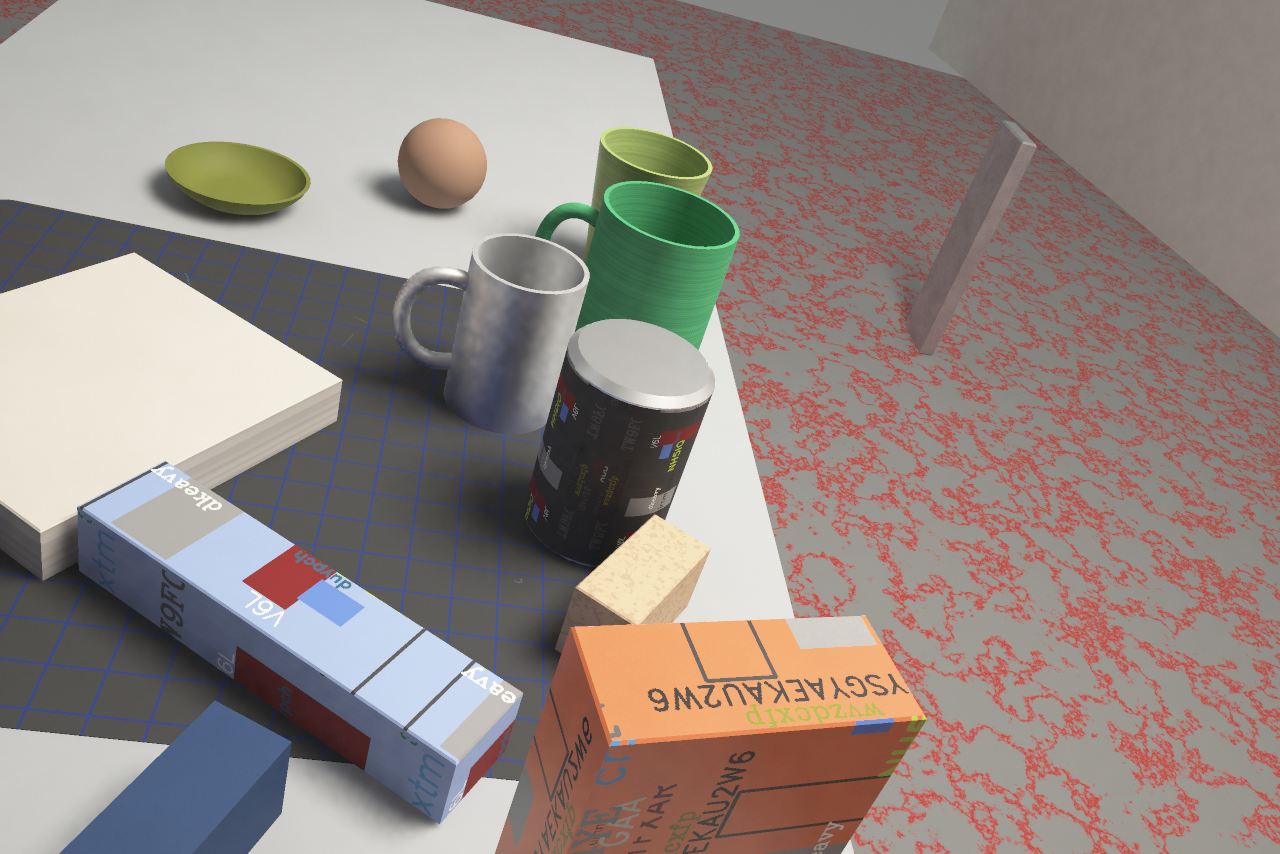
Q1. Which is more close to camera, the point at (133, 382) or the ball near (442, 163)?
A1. The point at (133, 382), by the look of it.

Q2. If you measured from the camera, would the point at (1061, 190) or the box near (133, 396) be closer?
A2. That would be the box near (133, 396).

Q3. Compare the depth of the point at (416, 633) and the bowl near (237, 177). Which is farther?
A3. The bowl near (237, 177) lies farther out.

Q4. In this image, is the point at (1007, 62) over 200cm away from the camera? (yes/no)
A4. Yes.

